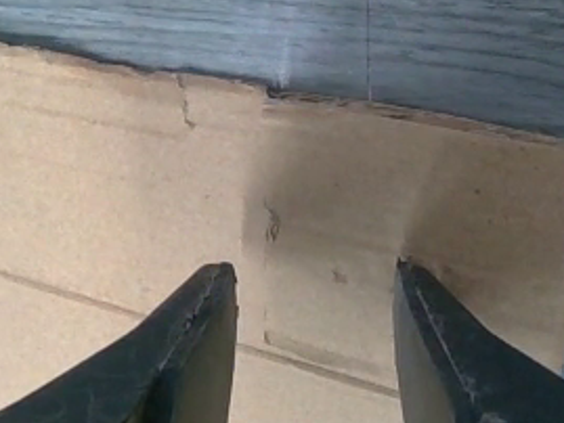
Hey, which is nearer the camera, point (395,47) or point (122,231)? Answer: point (395,47)
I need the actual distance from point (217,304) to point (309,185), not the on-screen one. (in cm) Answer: about 3.7cm
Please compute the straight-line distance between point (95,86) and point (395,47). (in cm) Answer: about 6.2cm
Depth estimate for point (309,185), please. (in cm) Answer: about 15.1cm
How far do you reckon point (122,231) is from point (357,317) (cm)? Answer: about 5.3cm
